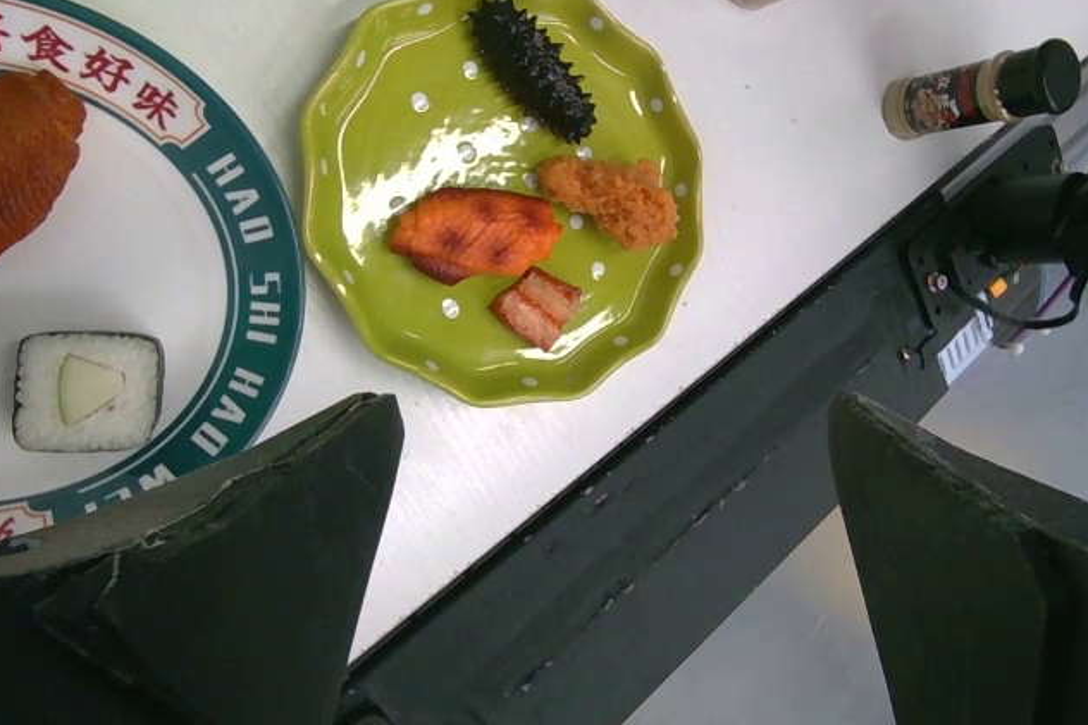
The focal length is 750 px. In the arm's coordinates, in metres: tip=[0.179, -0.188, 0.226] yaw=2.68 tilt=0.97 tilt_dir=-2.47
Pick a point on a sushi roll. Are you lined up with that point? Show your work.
Sushi roll: at (88, 372)
Where the gripper would land if it went straight down: (376, 348)
Gap right in the picture ≈ -0.098 m
Gap up in the picture ≈ -0.004 m
Picture right, in the arm's axes = (cos(yaw), sin(yaw)) = (cos(2.68), sin(2.68)) = (-0.895, 0.445)
Picture up, in the arm's axes = (-sin(yaw), cos(yaw)) = (-0.445, -0.895)
Move = gap right · picture right + gap up · picture up = -0.098 · (-0.895, 0.445) + (-0.004) · (-0.445, -0.895) = (0.089, -0.040) m
Goal = tip + move = (0.179, -0.188) + (0.089, -0.040) = (0.268, -0.228) m
Distance to move = √(0.089² + (-0.040)²) = 0.098 m
Lined up (within 0.02 m)? 0.098 ≥ 0.02, so no
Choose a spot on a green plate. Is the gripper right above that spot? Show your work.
Green plate: at (417, 130)
Where the gripper would land if it went straight down: (376, 348)
Gap right in the picture ≈ 0.021 m
Gap up in the picture ≈ 0.094 m
Picture right, in the arm's axes = (cos(yaw), sin(yaw)) = (cos(2.68), sin(2.68)) = (-0.895, 0.445)
Picture up, in the arm's axes = (-sin(yaw), cos(yaw)) = (-0.445, -0.895)
Move = gap right · picture right + gap up · picture up = 0.021 · (-0.895, 0.445) + 0.094 · (-0.445, -0.895) = (-0.061, -0.075) m
Goal = tip + move = (0.179, -0.188) + (-0.061, -0.075) = (0.118, -0.263) m
Distance to move = √((-0.061)² + (-0.075)²) = 0.097 m
Lined up (within 0.02 m)? 0.097 ≥ 0.02, so no
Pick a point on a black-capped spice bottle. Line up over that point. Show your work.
Black-capped spice bottle: at (1020, 83)
Where the gripper would land if it went straight down: (376, 348)
Gap right in the picture ≈ 0.329 m
Gap up in the picture ≈ 0.140 m
Picture right, in the arm's axes = (cos(yaw), sin(yaw)) = (cos(2.68), sin(2.68)) = (-0.895, 0.445)
Picture up, in the arm's axes = (-sin(yaw), cos(yaw)) = (-0.445, -0.895)
Move = gap right · picture right + gap up · picture up = 0.329 · (-0.895, 0.445) + 0.140 · (-0.445, -0.895) = (-0.357, 0.021) m
Goal = tip + move = (0.179, -0.188) + (-0.357, 0.021) = (-0.178, -0.167) m
Distance to move = √((-0.357)² + 0.021²) = 0.358 m
Lined up before the move (within 0.02 m)? 0.358 ≥ 0.02, so no
